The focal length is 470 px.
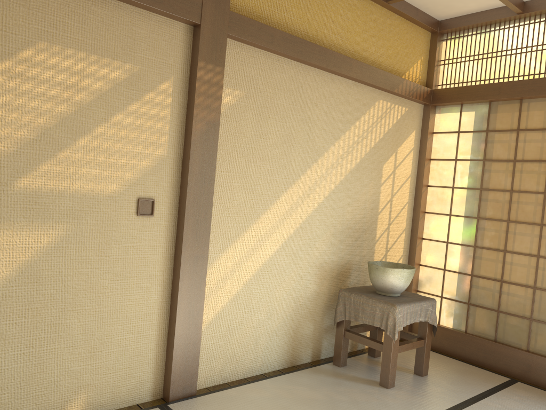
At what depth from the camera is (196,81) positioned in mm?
2743

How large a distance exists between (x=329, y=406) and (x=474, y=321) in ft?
5.94

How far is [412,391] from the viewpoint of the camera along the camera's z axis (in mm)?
3290

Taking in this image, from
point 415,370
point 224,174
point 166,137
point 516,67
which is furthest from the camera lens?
point 516,67

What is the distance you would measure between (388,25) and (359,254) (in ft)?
6.40

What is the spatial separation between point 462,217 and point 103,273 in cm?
307

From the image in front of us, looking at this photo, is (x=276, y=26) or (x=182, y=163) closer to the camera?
(x=182, y=163)

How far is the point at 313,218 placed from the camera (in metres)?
3.59

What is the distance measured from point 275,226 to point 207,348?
937mm

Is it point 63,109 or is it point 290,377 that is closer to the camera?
point 63,109

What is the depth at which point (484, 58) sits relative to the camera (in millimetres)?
4113

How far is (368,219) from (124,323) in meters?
2.21

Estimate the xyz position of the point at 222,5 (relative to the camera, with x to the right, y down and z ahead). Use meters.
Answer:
(-0.30, -1.19, 2.81)

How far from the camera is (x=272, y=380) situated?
3.25 m

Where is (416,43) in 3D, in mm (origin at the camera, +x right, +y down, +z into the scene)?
(1292, -1456, 4268)

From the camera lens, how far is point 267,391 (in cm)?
308

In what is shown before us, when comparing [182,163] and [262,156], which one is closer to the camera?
[182,163]

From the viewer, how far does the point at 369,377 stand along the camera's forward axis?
3474 mm

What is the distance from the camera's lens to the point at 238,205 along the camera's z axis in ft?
10.2

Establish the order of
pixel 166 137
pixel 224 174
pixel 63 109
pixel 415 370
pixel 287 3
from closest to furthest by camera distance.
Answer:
pixel 63 109 → pixel 166 137 → pixel 224 174 → pixel 287 3 → pixel 415 370

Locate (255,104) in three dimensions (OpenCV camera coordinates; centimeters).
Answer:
(-11, -66, 313)

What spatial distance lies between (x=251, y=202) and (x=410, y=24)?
2309 mm

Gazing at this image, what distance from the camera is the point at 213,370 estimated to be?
10.1 feet
